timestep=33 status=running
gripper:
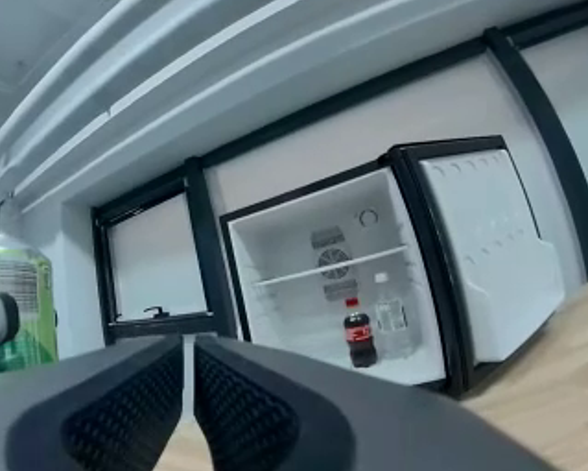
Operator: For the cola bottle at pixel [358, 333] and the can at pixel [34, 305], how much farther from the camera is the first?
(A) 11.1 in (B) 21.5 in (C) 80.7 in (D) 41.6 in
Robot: (B)
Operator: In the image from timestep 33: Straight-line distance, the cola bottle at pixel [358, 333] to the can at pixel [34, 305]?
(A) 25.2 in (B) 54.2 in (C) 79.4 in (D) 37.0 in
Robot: (A)
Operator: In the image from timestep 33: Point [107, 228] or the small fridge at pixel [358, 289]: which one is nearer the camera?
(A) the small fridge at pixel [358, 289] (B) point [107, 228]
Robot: (A)
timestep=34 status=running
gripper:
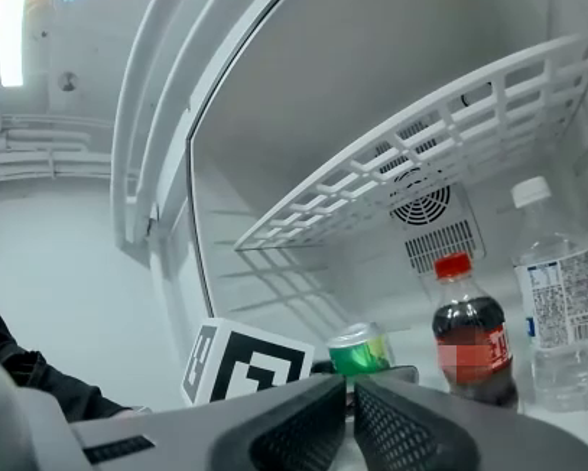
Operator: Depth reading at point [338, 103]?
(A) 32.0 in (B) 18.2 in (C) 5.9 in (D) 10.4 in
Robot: (D)
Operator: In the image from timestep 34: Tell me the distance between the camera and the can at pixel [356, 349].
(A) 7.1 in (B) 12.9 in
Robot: (A)
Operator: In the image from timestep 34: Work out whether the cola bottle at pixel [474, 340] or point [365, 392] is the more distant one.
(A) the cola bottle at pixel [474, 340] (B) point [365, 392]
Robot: (A)
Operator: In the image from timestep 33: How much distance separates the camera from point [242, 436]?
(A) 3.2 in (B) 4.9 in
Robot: (A)
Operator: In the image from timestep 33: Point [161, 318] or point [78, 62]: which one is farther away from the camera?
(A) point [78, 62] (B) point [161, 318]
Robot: (B)
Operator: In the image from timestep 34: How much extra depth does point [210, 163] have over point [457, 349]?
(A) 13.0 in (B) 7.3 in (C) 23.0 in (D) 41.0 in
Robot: (B)
